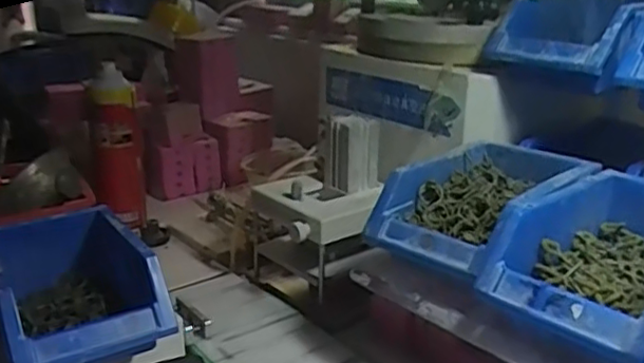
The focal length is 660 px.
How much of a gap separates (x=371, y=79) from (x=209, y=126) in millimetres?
416

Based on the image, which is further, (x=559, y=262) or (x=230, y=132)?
(x=230, y=132)

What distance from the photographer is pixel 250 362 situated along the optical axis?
1.984 ft

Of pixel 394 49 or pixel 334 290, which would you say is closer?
pixel 334 290

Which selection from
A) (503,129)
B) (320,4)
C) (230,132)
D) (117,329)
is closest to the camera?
(117,329)

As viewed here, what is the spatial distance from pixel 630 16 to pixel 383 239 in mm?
282

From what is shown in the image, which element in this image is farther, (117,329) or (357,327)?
(357,327)

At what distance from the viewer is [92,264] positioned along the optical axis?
2.061 ft

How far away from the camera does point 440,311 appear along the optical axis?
0.50 m

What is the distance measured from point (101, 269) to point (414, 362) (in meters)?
0.32

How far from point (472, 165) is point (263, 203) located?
0.25 meters

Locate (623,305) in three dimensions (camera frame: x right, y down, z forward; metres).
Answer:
(0.199, 0.082, 0.438)

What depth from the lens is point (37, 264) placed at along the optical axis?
2.085 feet

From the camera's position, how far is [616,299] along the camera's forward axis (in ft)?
1.44

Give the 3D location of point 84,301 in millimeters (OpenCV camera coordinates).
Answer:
(-210, 106, 590)

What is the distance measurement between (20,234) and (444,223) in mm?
389

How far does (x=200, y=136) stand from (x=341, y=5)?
1.451 feet

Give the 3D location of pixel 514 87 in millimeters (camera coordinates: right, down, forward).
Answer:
(193, -94, 665)

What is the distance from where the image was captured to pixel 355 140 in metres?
0.70

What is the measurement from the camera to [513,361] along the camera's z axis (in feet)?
1.49

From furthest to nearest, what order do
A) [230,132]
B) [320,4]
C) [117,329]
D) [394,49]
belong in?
[320,4] > [230,132] > [394,49] > [117,329]

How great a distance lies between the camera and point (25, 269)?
2.090 ft

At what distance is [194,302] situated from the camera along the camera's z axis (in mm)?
714
